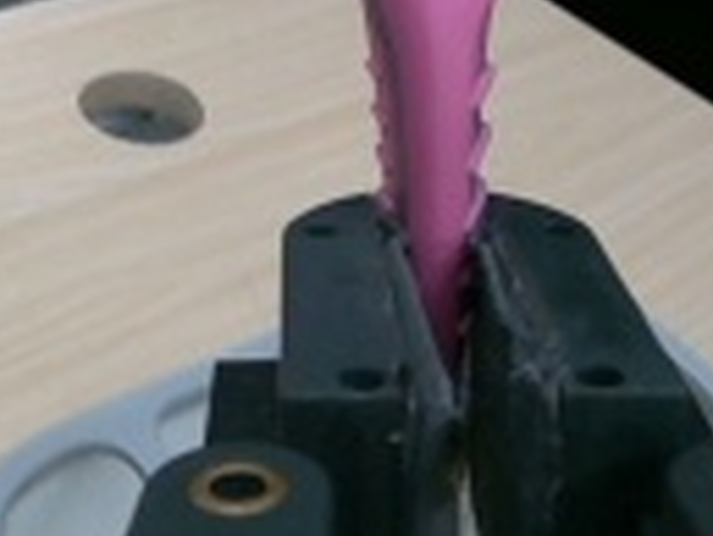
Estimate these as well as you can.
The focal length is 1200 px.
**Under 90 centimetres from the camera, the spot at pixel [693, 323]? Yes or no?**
yes

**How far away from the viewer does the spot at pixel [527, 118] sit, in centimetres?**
52.9 centimetres

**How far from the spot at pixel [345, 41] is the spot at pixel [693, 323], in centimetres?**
20.6 centimetres

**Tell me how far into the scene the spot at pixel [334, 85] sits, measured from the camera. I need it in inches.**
20.4 inches

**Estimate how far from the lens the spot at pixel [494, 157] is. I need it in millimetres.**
502 millimetres

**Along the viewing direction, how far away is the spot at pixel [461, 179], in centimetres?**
9.6 centimetres

